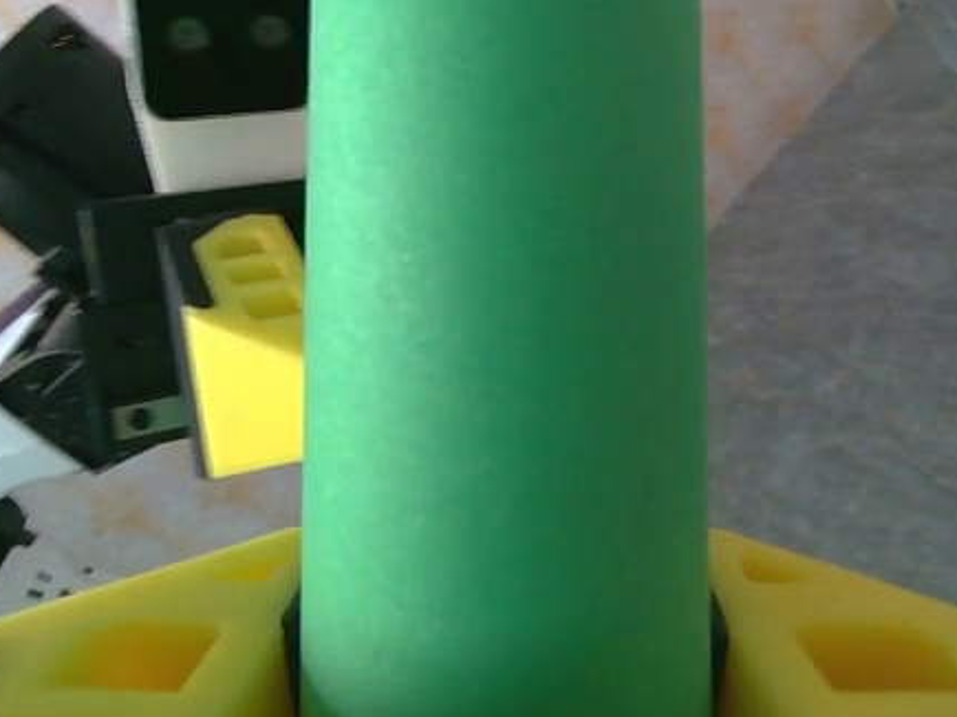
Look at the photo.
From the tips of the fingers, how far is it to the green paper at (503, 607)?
1.4 in

